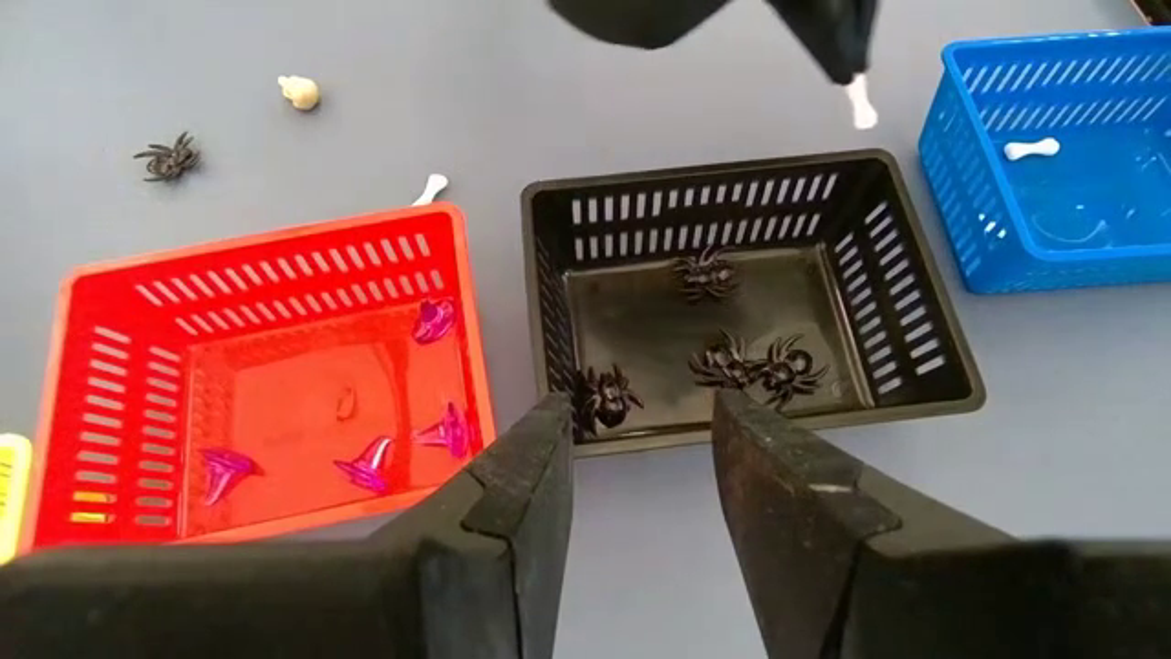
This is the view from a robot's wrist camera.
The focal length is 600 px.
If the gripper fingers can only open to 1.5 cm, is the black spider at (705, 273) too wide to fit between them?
yep
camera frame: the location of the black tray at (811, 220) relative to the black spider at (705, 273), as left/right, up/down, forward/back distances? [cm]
right: 4.7 cm / up: 2.3 cm / back: 1.0 cm
